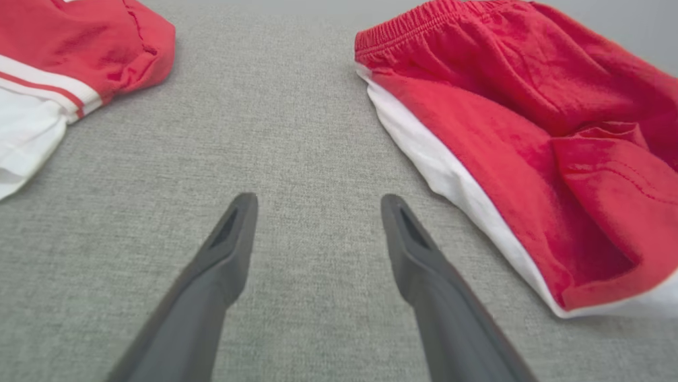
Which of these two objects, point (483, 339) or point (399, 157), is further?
point (399, 157)

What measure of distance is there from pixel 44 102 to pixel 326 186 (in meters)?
0.150

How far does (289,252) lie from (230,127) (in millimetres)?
85

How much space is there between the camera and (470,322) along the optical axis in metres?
0.065

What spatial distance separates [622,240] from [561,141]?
6.3 cm

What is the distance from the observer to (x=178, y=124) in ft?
0.585

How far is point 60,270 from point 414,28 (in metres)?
0.213

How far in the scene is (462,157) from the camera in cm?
16.9

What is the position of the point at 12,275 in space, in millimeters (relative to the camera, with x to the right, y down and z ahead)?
(-121, 31, 115)

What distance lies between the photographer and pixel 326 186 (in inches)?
6.60

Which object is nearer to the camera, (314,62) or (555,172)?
(555,172)

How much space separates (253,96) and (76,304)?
0.143m

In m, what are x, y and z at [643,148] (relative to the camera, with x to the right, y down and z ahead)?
(0.156, -0.022, 0.167)

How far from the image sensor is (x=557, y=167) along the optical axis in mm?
172

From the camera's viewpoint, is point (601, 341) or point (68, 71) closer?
point (601, 341)

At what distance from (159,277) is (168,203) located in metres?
0.035

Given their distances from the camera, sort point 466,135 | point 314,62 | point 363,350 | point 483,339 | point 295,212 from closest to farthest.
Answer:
point 483,339 → point 363,350 → point 295,212 → point 466,135 → point 314,62

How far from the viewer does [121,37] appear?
18.2 centimetres

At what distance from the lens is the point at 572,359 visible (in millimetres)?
137

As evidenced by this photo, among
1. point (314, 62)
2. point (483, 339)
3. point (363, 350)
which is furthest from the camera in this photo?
point (314, 62)

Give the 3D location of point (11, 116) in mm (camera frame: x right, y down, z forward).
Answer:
(-162, -37, 151)

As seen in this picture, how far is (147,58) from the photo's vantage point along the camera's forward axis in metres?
0.185

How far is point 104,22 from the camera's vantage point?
17.8 cm
